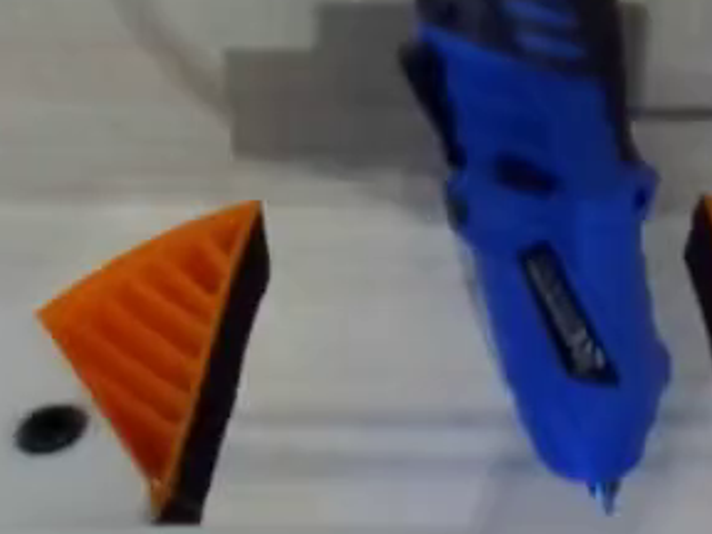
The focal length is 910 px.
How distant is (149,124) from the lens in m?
0.27

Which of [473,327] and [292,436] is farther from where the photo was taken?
[292,436]

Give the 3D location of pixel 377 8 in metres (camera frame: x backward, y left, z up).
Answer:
(-0.243, -0.006, 0.071)

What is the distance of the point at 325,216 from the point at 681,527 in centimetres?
18.5

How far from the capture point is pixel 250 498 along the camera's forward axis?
34.6 cm

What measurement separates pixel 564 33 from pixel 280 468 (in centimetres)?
19.7

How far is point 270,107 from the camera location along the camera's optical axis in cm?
26.1

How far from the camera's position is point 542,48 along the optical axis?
20.6 cm

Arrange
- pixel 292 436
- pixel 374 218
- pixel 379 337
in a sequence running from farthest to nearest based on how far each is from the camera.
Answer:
pixel 292 436, pixel 379 337, pixel 374 218

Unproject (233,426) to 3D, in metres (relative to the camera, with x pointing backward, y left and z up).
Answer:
(-0.327, 0.042, -0.055)

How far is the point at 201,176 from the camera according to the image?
0.28 meters

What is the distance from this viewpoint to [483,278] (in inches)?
9.82

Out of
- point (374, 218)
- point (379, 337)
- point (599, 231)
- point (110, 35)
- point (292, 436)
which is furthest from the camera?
point (292, 436)

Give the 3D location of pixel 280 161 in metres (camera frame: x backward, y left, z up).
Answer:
(-0.270, 0.022, 0.031)

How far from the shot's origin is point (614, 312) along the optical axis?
0.24m

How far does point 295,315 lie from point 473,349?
0.06 meters

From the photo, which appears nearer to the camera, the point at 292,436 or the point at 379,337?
the point at 379,337

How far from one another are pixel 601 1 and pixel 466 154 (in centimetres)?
5.1

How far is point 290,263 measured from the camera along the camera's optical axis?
289mm

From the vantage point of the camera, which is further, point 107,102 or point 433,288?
point 433,288

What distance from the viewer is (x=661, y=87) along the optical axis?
0.812 ft

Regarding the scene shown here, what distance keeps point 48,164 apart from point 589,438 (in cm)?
17.8

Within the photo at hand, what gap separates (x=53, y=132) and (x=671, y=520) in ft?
0.84
